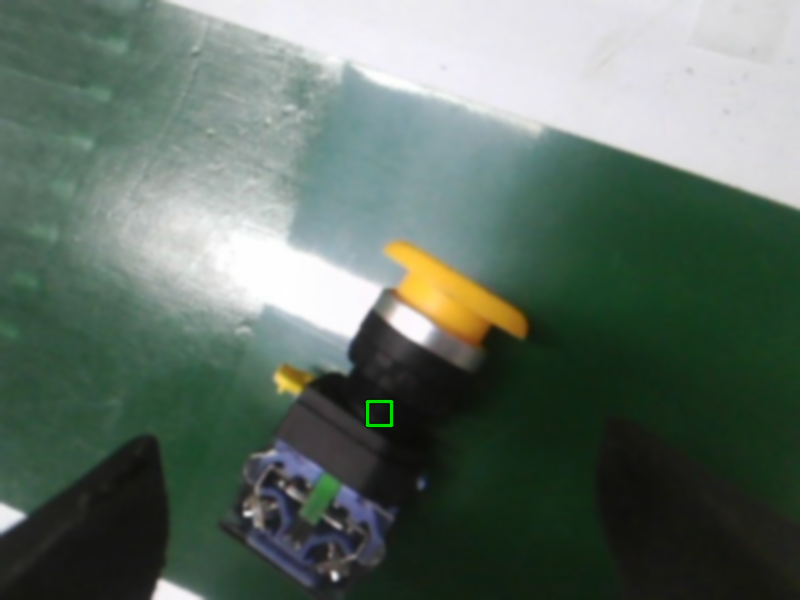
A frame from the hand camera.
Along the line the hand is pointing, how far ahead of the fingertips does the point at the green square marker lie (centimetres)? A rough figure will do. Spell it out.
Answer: three centimetres
